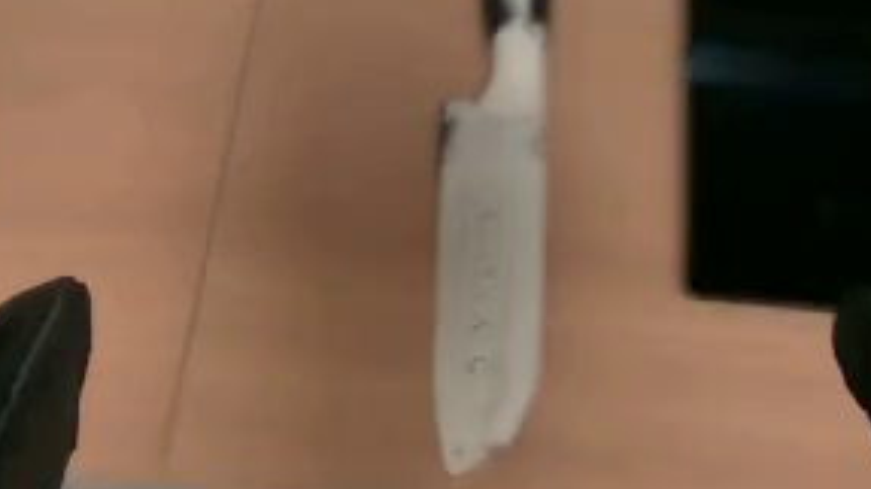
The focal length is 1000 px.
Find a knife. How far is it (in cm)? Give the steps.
Location: (487, 244)
Edges: (437, 181), (544, 183)
Size in pixels = √((544 − 437)² + (183 − 181)²) = 107 px
Physical size ≈ 4.3 cm
Depth = focal length × physical size / size in pixels = 1000 × 4.3 / 107 = 40.2 cm
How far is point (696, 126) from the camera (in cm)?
42.5
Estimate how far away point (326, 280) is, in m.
0.400
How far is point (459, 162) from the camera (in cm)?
40.9
